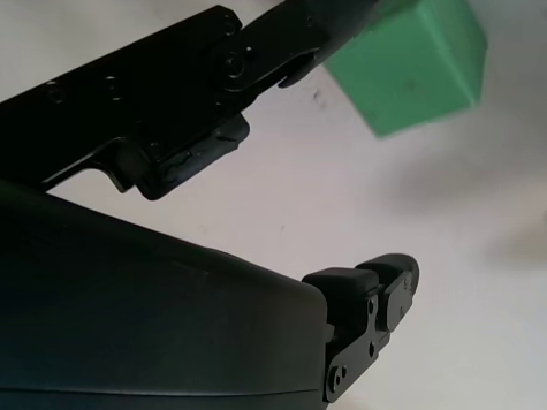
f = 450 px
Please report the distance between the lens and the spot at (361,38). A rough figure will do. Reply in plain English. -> About 17 centimeters.
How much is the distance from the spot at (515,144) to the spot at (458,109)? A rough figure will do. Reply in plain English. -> About 7 centimeters.
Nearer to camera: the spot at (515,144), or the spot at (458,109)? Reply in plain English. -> Closer: the spot at (458,109)
